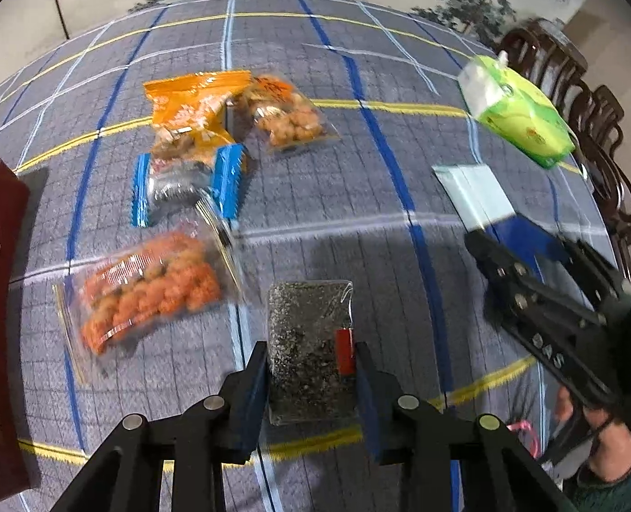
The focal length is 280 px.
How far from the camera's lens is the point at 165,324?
0.118m

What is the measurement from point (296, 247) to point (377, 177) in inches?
2.84

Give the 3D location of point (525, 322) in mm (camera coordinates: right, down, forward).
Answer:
(102, 30, 103)

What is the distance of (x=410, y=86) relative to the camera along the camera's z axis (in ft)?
0.742

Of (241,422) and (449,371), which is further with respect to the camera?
(449,371)

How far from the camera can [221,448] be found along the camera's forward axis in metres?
0.058

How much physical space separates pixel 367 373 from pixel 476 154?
0.713 feet

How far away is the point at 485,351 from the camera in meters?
0.143

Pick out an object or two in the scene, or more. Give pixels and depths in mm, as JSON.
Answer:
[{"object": "blue-ended pack", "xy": [187, 185], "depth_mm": 126}, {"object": "orange bag", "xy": [196, 103], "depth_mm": 132}, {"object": "dark seed-bar packet", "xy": [309, 325], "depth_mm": 107}]

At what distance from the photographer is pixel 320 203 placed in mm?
157

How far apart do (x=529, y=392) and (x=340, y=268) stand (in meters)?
0.168

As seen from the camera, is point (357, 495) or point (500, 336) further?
point (500, 336)

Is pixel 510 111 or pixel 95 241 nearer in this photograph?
pixel 95 241

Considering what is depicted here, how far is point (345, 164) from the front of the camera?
0.170 metres

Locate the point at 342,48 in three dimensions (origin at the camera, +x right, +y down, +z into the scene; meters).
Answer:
(0.029, -0.221, 0.234)

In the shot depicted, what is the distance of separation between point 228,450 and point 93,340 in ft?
0.284

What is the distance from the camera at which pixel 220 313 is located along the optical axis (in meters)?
0.126

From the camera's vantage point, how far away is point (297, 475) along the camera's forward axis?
4.06 inches
